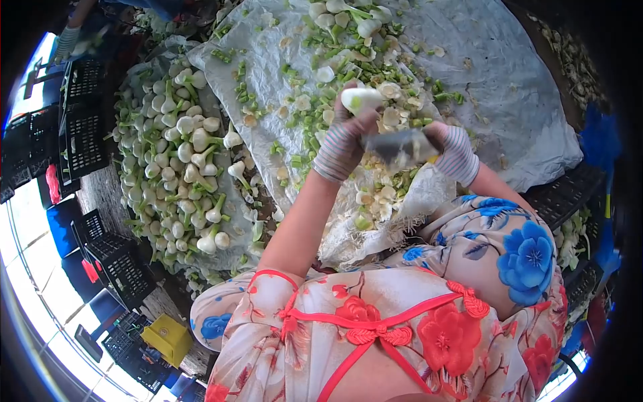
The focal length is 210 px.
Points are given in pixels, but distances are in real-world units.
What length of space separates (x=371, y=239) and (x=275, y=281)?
23.4 centimetres

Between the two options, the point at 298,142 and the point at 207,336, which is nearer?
the point at 207,336

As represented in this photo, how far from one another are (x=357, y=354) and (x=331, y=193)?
0.223 meters

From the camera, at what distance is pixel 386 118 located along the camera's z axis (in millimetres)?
396

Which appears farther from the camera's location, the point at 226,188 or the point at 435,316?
the point at 226,188

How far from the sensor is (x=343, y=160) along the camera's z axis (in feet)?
0.915

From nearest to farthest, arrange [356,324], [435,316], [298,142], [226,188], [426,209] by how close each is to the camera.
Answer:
[435,316] → [356,324] → [426,209] → [298,142] → [226,188]

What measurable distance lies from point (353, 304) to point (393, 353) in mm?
72

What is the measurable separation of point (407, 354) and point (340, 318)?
0.249 feet

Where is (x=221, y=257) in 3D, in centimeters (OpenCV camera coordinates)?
(-35.0, 19.4, 70.9)

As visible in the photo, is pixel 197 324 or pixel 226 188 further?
pixel 226 188

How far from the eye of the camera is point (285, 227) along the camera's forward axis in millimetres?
312

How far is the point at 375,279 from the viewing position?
0.207 m

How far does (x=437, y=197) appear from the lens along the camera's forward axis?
0.407m

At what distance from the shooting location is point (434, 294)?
14.9cm

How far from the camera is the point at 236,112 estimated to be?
0.487m

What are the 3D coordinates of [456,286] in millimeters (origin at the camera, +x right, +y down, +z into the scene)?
(133, 75, 145)

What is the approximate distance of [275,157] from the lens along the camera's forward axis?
0.527 metres

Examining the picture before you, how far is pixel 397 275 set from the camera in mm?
195

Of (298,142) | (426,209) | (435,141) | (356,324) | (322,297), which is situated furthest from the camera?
(298,142)

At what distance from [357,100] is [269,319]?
0.298 meters

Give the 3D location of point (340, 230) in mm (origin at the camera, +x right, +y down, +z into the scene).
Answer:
(72, 63, 530)

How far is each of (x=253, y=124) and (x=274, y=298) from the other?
0.438 meters
